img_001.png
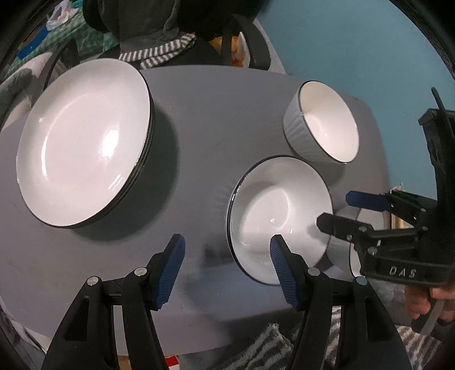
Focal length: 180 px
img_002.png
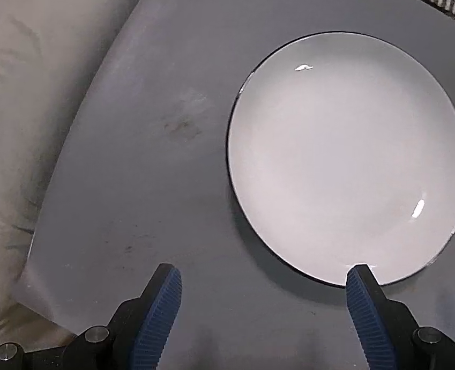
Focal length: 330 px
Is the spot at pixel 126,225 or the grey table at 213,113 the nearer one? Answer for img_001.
The spot at pixel 126,225.
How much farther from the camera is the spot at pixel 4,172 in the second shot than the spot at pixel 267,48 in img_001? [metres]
0.193m.
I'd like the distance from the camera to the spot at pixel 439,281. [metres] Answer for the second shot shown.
0.215m.
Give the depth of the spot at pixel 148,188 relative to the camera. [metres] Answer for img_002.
0.227m.
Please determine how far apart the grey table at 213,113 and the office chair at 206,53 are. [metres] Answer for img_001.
0.422m.
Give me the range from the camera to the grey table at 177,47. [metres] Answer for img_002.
0.239m.
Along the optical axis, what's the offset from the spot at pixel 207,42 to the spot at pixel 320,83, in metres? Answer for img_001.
-0.266m.
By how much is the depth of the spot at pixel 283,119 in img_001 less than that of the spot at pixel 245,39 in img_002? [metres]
0.031m.
